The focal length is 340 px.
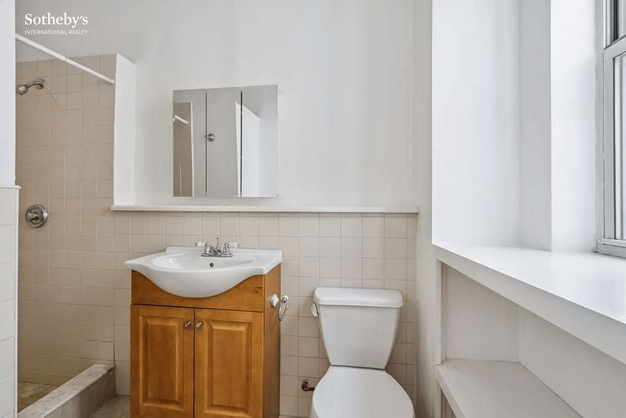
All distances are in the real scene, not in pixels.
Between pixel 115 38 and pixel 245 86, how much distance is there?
0.91m

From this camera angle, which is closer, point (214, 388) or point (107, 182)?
point (214, 388)

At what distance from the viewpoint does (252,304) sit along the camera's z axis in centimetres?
154

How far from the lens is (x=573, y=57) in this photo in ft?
3.58

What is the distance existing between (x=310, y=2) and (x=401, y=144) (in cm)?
93

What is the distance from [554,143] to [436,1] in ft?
2.35

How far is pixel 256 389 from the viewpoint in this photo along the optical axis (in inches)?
59.9

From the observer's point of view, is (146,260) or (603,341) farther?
(146,260)

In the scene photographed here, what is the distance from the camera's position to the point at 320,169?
1.88 meters

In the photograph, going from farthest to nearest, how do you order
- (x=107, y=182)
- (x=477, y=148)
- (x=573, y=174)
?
(x=107, y=182) → (x=477, y=148) → (x=573, y=174)

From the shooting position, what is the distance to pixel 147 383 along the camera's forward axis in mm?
1605

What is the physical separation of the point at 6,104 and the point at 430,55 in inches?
64.9

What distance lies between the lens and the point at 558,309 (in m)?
0.55

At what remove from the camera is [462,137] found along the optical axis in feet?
4.37

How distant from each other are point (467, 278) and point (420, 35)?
111 cm

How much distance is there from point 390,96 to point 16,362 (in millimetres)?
2025

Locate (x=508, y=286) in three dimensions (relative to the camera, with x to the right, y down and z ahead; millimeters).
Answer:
(414, 164, 725)

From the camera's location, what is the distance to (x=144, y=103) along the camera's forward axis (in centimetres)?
204

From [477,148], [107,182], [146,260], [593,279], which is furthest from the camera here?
[107,182]

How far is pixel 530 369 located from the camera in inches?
44.5

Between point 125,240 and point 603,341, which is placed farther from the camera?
point 125,240

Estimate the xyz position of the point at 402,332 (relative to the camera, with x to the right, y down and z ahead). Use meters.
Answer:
(0.46, 0.63, 1.76)

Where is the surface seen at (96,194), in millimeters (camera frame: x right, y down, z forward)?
(-1256, -83, 1990)
